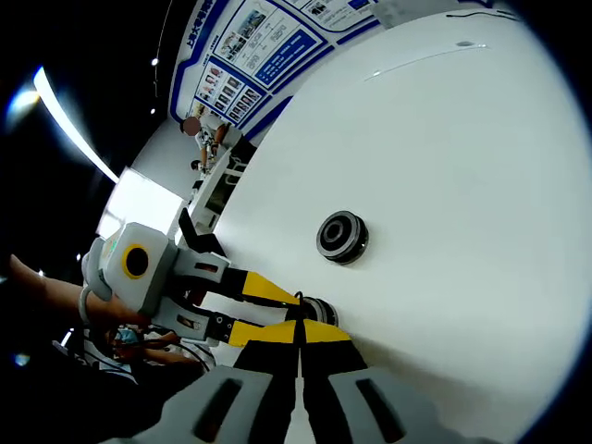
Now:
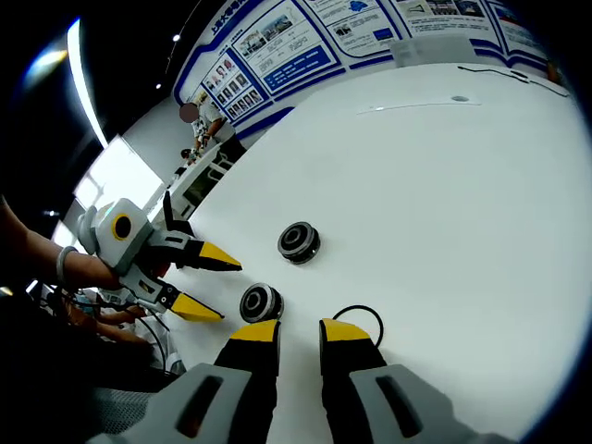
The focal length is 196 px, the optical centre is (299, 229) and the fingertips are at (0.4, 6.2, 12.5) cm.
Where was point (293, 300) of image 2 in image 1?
[350, 310]
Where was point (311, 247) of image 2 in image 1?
[359, 241]
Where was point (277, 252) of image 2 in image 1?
[319, 255]
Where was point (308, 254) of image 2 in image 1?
[358, 250]
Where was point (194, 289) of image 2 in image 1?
[248, 312]
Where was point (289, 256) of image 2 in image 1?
[334, 258]
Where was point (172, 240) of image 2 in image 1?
[204, 267]
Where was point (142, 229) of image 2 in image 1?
[164, 256]
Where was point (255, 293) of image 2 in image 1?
[304, 313]
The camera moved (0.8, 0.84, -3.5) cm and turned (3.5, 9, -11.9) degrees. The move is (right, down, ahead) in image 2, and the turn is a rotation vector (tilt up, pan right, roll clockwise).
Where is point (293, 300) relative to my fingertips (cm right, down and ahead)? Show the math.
Match in image 1: (350, 310)
Lens distortion: too large to triangulate
Depth by eye ≈ 17.1 cm
Right of the camera ≈ -0.5 cm
Down from the camera ≈ 6.5 cm
From the fingertips = (right, down, depth) − fingertips = (-0.5, 6.5, 17.1) − (0.4, 6.2, 12.5) = (-0.9, 0.3, 4.6) cm
If I closed now, would that point be between the fingertips? no
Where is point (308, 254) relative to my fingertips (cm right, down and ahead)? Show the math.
Match in image 1: (358, 250)
Lens distortion: small
Without the rotation = (358, 250) rotated by (-3.5, -9, 11.9) degrees = (320, 270)
Shift in y = 270 − 254 = 16 px
Pixels from centre = 270 − 229 = 41 px
Depth = (focal length × move down − pixels from centre × move ahead) / shift = (196 × 0.84 − 41 × (-3.5)) / 16 = (164.64 − (-143.5)) / 16 = 308.14 / 16 = 19.3 cm
Right of the camera = (x − centre x) × depth / focal length = (308 − 299) × 19.3 / 196 = 0.9 cm
Down from the camera = (y − centre y) × depth / focal length = (254 − 229) × 19.3 / 196 = 2.5 cm
From the fingertips = (right, down, depth) − fingertips = (0.9, 2.5, 19.3) − (0.4, 6.2, 12.5) = (0.5, -3.7, 6.8) cm
If I closed now, would that point be between the fingertips? no
